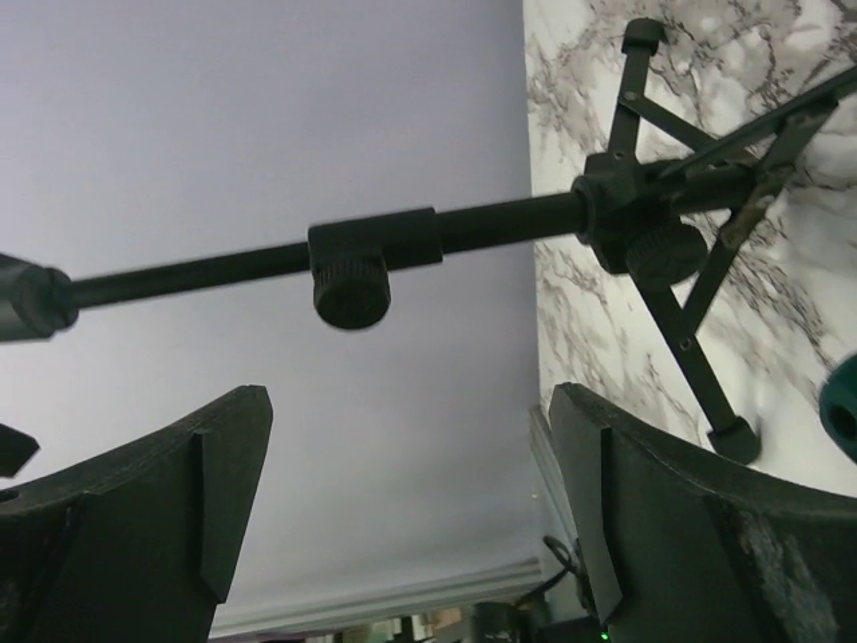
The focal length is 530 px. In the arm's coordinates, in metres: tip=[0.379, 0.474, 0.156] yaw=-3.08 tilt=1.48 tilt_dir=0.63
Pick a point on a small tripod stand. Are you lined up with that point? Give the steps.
Small tripod stand: at (623, 208)
Going straight down, the gripper lands: right of the picture
Error right in the picture ≈ -0.045 m
Error up in the picture ≈ 0.005 m
Picture right, in the arm's axes = (cos(yaw), sin(yaw)) = (cos(-3.08), sin(-3.08)) = (-0.998, -0.062)
Picture up, in the arm's axes = (-sin(yaw), cos(yaw)) = (0.062, -0.998)
Move = error right × picture right + error up × picture up = -0.045 × (-0.998, -0.062) + 0.005 × (0.062, -0.998) = (0.045, -0.002) m
Target = tip + move = (0.379, 0.474) + (0.045, -0.002) = (0.424, 0.472) m
Distance to move = √(0.045² + (-0.002)²) = 0.045 m
Lined up (within 0.02 m)? 0.045 ≥ 0.02, so no
